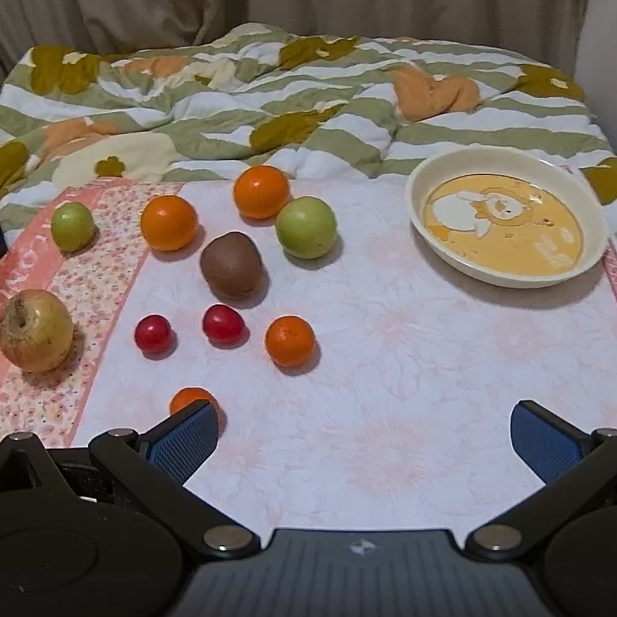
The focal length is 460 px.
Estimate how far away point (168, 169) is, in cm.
82.9
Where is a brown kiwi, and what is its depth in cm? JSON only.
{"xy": [230, 264], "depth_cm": 36.7}
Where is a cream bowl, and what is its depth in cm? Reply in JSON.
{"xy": [509, 217], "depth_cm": 44.2}
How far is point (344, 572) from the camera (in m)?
0.050
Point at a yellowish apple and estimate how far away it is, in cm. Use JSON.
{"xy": [35, 330], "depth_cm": 30.1}
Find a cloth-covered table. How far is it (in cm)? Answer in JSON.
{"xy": [416, 384], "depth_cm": 33.2}
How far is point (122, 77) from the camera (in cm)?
98.4
